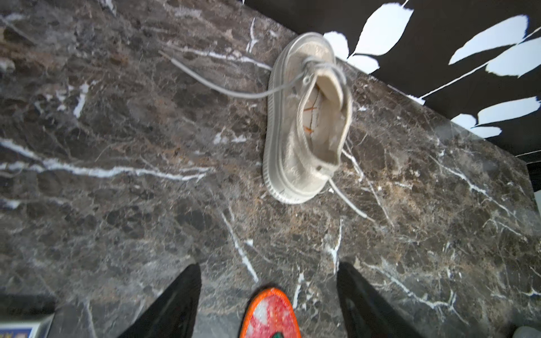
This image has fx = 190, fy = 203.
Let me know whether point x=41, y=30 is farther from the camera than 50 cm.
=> no
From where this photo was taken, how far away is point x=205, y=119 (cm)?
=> approximately 25.1 cm
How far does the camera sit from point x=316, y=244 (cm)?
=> approximately 25.8 cm
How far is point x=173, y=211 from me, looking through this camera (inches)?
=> approximately 8.3 in
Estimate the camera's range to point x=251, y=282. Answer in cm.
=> approximately 21.9 cm
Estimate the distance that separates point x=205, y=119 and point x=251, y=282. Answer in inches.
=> approximately 7.7 in
